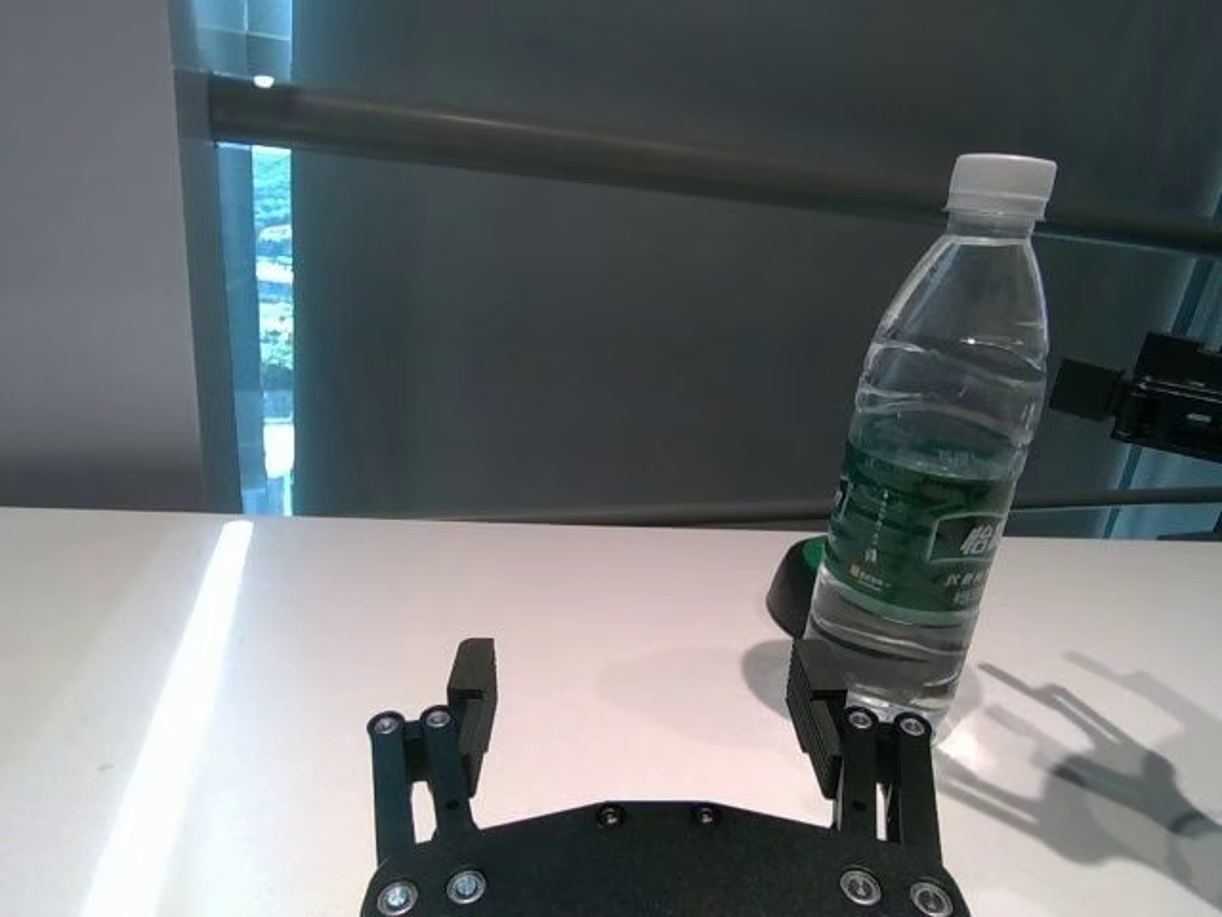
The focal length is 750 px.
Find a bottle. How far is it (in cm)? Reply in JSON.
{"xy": [951, 373], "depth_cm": 25.4}
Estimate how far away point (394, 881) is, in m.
0.098
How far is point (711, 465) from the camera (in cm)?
103.7
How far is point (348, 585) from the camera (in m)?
0.379
